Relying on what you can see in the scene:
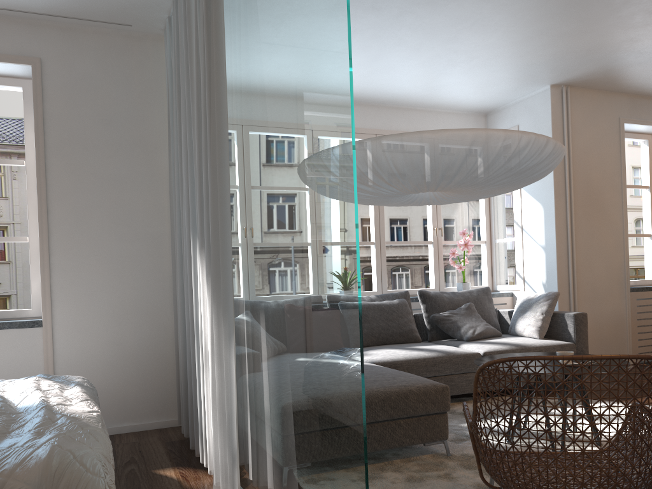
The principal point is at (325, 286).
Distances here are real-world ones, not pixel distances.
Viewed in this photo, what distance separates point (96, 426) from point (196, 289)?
1.09 metres

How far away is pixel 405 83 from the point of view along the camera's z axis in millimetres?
5166

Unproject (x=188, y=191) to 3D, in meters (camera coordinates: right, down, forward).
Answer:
(-0.77, -0.53, 3.13)

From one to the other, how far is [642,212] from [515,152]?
5023 cm

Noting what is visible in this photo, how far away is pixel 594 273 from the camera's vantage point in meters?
5.56

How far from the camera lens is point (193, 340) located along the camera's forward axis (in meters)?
3.11

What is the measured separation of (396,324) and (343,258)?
11.1 ft

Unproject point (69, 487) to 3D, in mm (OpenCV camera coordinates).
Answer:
(-705, 551, 1546)

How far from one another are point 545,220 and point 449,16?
7.86ft

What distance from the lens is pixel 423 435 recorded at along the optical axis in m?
3.01

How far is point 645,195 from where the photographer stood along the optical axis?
84.0 feet

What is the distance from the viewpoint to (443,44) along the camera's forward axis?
171 inches

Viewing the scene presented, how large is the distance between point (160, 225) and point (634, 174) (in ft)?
166

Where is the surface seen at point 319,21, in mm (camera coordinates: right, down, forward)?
(-19, -747, 1587)

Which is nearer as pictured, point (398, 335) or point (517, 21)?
point (517, 21)

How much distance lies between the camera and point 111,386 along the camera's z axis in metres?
3.87

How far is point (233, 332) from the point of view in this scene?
94.5 inches

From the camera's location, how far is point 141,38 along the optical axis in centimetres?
397

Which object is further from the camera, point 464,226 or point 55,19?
point 464,226

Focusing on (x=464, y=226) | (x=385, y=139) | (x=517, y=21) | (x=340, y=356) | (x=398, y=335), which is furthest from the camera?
(x=464, y=226)

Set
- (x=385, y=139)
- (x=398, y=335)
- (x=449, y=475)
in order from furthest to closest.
(x=398, y=335)
(x=449, y=475)
(x=385, y=139)

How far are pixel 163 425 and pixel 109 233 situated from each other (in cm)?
140

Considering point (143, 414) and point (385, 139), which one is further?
point (143, 414)
